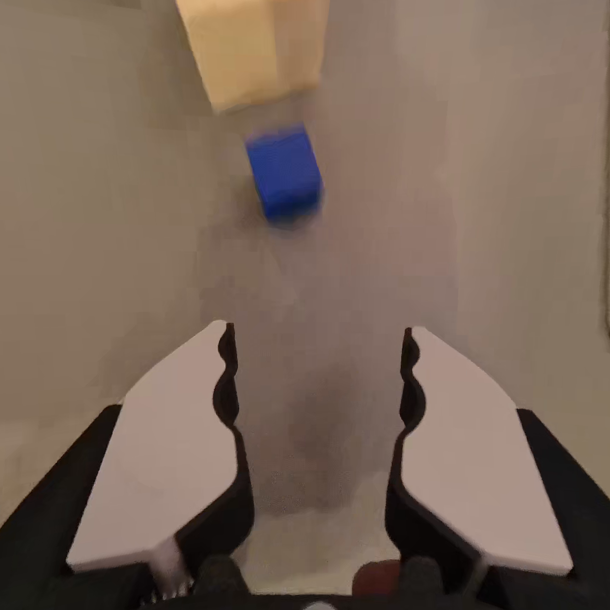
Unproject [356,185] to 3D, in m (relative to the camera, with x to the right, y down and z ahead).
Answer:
(0.025, -0.053, 0.189)

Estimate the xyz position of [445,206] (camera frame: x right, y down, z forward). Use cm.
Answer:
(6.7, -4.5, 18.9)

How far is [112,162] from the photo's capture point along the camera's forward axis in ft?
0.617

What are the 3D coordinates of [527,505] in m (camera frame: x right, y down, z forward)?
(0.040, 0.036, 0.065)

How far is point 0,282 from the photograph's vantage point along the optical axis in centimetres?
18.0

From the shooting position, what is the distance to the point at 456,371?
0.330 feet

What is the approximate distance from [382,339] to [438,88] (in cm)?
12.0

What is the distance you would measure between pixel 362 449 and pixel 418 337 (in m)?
0.082

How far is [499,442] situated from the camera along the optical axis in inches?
3.07

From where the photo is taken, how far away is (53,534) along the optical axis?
2.44 inches

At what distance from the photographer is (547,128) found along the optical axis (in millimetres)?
194

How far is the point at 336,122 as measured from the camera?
7.58 inches

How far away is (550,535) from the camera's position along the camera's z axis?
0.060 meters

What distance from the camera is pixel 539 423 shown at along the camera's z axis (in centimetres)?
8.3
